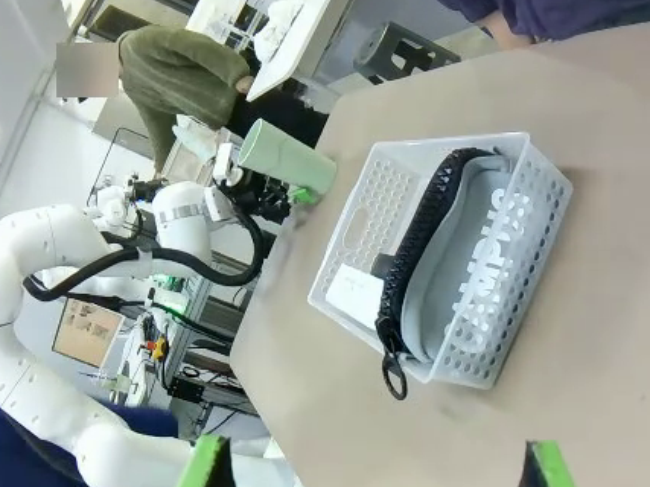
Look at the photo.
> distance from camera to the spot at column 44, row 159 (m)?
That's 4.677 meters.
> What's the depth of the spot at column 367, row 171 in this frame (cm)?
It's 66.5 centimeters away.
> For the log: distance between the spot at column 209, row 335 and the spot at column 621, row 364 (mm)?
~1945 millimeters
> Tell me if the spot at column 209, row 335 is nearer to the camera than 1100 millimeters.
No
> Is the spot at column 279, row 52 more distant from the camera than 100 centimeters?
Yes
